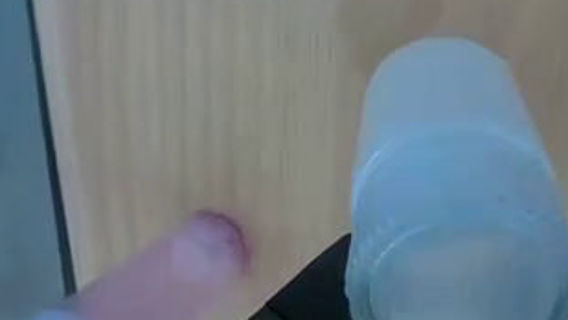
how far apart the pink bottle at pixel [131, 309] and the spot at pixel [263, 192]
5 cm
how far apart the spot at pixel [517, 285] and the spot at pixel [295, 22]
10 cm
how far apart the spot at pixel [98, 317] and the spot at pixel [315, 2]
9 cm
how far apart the spot at pixel [533, 56] and the spot at pixel [522, 269]
7 cm
